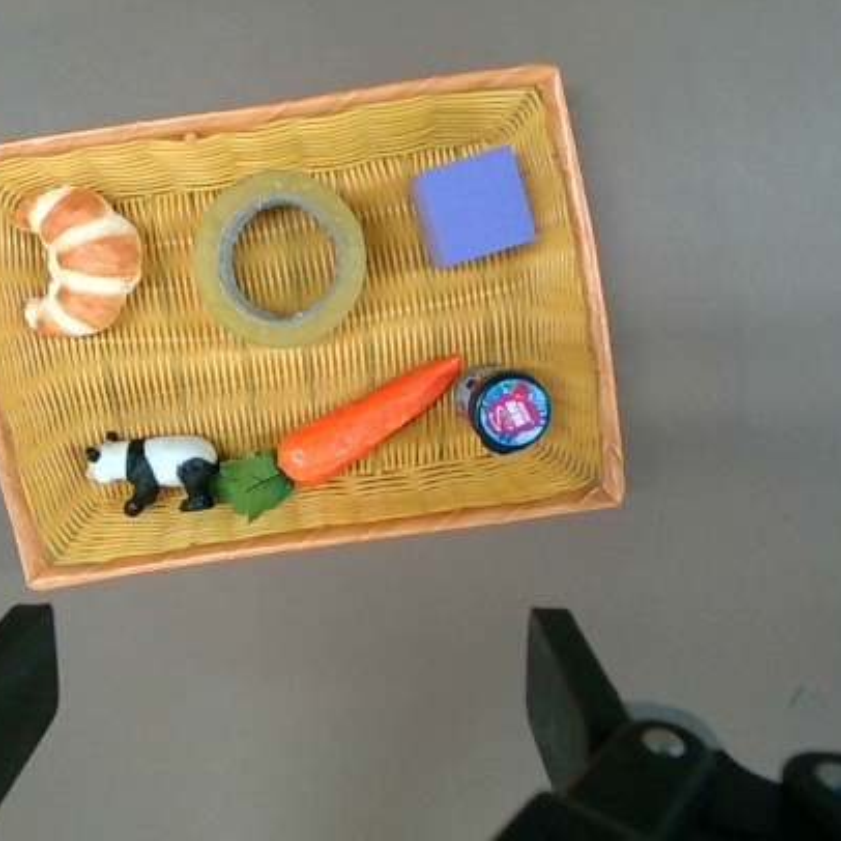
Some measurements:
Which way, up or down in its own camera frame, should the end effector shift to point directly at the basket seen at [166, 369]?
up
Along the direction of approach, how far does the basket lie ahead of the tips? No need to be exact.
402 millimeters
What lateral offset separates the basket from the gripper's fingertips? No need to be exact.
left 113 millimeters
If the hand keeps moving straight where it points, how far until the fingertips are level with the tape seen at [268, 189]? No need to be exact.
351 millimeters
gripper to the tape: go left or go right?
left
